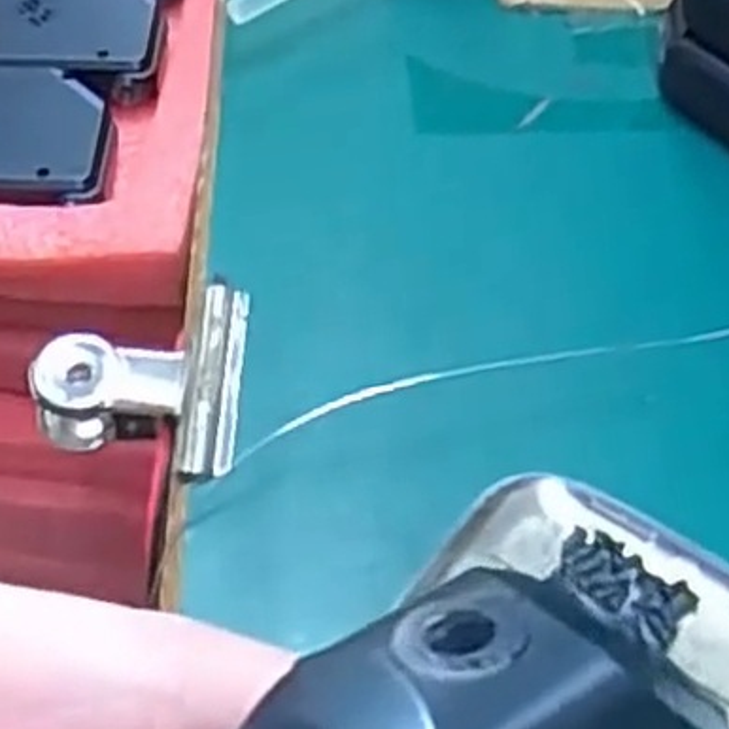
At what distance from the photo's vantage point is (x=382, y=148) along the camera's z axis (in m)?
0.345

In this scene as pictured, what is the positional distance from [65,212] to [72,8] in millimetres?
102

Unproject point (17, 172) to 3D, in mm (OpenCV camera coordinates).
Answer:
(-108, -59, 397)

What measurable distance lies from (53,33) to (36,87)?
3.3cm

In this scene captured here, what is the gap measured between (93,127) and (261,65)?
0.082 meters

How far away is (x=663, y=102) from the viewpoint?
1.170ft

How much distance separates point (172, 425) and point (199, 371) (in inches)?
0.52

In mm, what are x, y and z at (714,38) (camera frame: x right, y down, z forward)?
(88, -82, 327)

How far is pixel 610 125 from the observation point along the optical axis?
346 mm

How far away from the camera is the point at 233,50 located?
348mm

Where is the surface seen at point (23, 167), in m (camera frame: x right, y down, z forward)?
(-0.106, -0.061, 0.398)

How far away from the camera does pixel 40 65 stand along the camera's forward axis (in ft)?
1.415

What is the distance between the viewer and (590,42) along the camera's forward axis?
36.9 cm

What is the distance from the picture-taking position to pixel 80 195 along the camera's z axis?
399 millimetres

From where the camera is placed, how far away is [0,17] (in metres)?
0.451

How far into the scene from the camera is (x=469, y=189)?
1.172 ft

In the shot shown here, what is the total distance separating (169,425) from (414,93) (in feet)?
0.410
